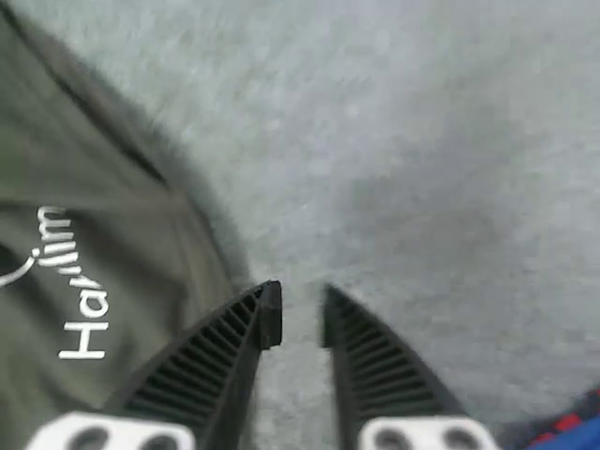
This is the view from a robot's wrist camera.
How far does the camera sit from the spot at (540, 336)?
9.6 in

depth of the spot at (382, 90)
9.4 in

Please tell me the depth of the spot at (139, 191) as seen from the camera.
8.5 in

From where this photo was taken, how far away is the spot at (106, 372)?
8.2 in

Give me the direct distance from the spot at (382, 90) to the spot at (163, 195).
5.2 in

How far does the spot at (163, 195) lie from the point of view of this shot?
8.6 in

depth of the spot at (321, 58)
9.3 in

